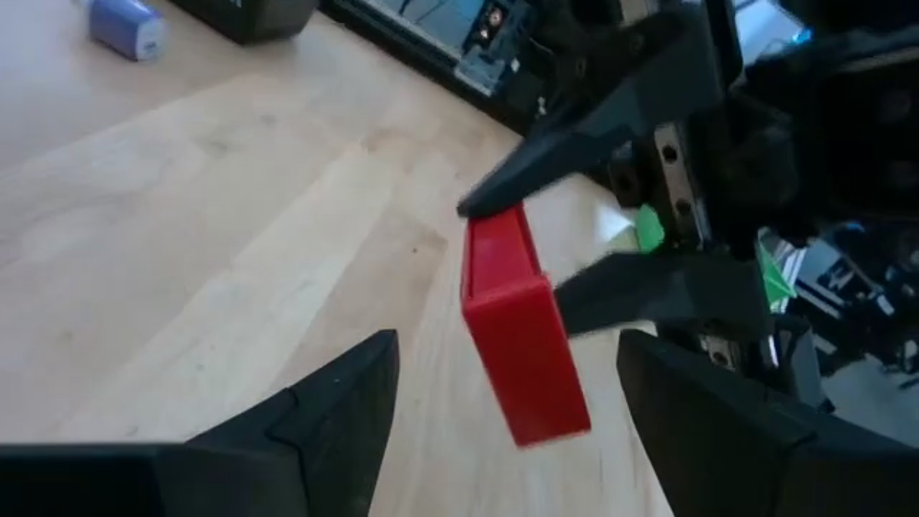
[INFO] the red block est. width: 1.4 centimeters
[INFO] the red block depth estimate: 7.2 centimeters
